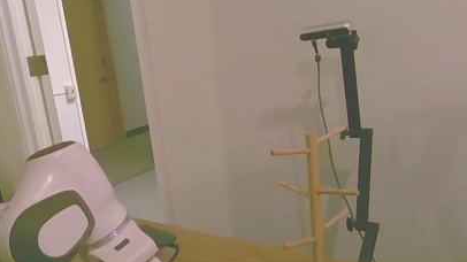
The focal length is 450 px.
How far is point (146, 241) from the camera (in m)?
0.577
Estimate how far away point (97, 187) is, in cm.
57.8
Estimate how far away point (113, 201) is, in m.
0.602
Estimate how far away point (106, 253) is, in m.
0.580
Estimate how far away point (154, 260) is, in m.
0.578
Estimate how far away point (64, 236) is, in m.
0.521
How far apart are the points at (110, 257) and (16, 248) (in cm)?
12.2
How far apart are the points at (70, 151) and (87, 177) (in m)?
0.040
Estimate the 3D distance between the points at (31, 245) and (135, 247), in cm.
13.2
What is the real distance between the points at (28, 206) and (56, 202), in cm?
3.2
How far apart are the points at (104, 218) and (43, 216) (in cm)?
9.8
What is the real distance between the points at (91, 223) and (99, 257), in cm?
5.7
